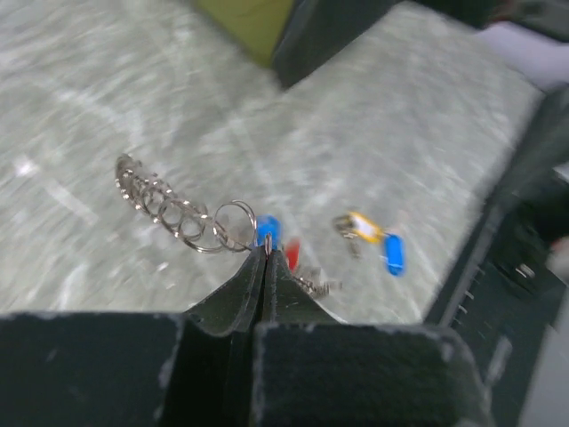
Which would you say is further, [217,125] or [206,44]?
[206,44]

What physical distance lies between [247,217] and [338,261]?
0.366 feet

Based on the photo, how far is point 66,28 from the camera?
385 mm

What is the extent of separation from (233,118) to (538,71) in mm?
555

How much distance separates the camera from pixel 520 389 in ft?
1.30

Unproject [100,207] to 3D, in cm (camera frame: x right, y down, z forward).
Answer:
(-17.9, -0.8, 33.8)

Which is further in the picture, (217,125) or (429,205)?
(429,205)

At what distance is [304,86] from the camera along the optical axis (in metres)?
0.45

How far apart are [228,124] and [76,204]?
0.592ft

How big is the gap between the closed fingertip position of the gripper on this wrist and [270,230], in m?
0.23

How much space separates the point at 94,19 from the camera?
15.60 inches

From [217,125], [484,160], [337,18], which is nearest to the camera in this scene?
[337,18]

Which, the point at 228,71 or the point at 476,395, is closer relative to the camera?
the point at 476,395

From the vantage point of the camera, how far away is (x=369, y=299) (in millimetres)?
384

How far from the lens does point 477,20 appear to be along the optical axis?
14.9 cm

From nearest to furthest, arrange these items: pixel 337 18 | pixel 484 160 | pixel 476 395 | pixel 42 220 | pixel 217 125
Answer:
pixel 476 395 < pixel 337 18 < pixel 42 220 < pixel 217 125 < pixel 484 160

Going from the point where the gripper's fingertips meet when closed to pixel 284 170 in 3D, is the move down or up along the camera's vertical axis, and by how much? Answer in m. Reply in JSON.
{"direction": "up", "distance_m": 0.070}

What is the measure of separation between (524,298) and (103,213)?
500 millimetres

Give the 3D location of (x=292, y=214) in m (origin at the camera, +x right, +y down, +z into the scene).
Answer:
(0.010, -0.001, 0.389)

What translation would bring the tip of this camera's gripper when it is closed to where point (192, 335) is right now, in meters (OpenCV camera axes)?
(-0.004, -0.004, -0.110)

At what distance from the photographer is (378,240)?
407mm

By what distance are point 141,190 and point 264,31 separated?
8.42 inches

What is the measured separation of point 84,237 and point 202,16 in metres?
0.30

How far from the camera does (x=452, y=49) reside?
21.41 inches

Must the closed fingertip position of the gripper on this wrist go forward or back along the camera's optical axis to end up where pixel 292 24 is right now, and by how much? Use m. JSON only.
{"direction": "back", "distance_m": 0.028}

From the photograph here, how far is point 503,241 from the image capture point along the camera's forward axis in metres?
0.45

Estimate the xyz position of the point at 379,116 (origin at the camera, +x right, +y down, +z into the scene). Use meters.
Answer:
(0.128, -0.133, 0.464)
